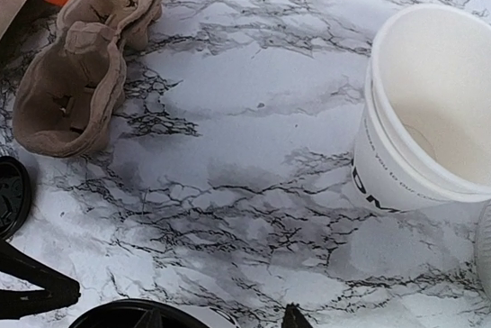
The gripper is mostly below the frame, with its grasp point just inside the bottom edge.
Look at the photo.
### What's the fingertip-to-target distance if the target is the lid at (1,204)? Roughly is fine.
29 cm

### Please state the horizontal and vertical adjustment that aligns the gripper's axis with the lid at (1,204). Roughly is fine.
left 23 cm; down 7 cm

